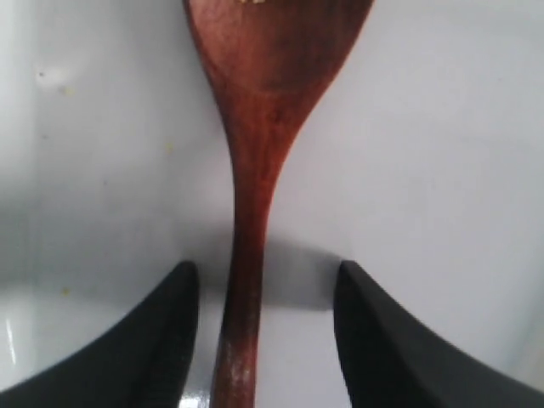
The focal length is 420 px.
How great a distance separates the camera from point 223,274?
12.9 centimetres

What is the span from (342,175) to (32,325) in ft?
0.353

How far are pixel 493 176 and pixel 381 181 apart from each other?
3.2 cm

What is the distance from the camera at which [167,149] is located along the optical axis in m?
0.116

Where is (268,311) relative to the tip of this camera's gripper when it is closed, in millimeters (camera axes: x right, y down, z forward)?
(0, 8, 14)

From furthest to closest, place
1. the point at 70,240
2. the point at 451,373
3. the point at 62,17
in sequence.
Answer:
1. the point at 70,240
2. the point at 62,17
3. the point at 451,373

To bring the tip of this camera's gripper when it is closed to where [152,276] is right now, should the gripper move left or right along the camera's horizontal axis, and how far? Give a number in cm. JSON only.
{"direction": "left", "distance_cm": 3.5}

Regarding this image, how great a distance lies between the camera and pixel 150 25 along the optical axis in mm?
105

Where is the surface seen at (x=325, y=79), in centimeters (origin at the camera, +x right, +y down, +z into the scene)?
(1.3, -2.4, 9.6)

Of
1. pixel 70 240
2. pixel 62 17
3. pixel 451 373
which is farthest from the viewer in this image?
pixel 70 240

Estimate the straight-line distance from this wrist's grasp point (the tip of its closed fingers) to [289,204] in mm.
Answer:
27

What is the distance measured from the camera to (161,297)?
94mm

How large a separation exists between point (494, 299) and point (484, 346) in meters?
0.018

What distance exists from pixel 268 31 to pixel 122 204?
2.52 inches

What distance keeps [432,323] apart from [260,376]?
60mm

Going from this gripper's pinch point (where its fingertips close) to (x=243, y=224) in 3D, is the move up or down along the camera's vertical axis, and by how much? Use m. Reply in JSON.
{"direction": "up", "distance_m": 0.022}

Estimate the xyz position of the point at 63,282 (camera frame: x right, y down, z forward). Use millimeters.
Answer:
(-63, 30, 129)

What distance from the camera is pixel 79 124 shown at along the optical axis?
0.113 meters

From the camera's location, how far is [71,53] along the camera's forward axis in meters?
0.107

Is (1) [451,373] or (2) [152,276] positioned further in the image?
(2) [152,276]

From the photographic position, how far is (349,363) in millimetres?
108

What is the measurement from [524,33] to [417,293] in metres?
0.079

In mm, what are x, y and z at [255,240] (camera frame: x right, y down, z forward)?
(-4, 14, 108)

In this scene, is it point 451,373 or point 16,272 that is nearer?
point 451,373

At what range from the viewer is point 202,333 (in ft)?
0.446

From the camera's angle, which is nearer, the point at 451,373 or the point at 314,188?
the point at 451,373

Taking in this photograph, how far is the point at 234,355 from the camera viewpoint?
0.115m
